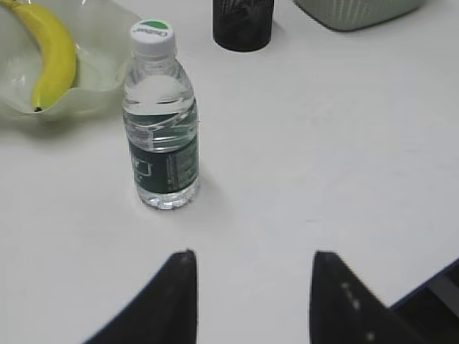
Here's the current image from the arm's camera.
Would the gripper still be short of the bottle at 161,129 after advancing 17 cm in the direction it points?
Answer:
yes
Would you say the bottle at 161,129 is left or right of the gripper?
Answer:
left
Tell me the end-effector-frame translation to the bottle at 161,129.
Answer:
left: 6.6 cm, down: 4.4 cm, forward: 25.4 cm
